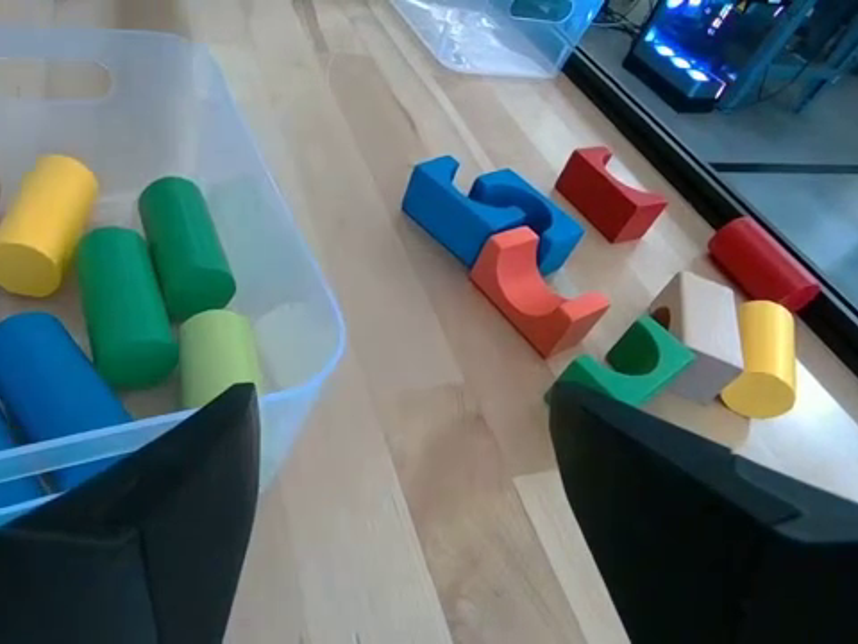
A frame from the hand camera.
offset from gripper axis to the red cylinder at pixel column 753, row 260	right by 23 cm, down by 3 cm
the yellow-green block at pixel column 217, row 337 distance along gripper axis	10 cm
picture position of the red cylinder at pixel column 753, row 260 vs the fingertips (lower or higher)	higher
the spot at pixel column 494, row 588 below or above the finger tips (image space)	below
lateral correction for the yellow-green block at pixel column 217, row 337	left
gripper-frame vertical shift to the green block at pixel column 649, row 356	down by 5 cm
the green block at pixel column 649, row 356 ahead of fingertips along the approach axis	15 cm
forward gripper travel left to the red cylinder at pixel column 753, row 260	25 cm
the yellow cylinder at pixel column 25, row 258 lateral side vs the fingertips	left
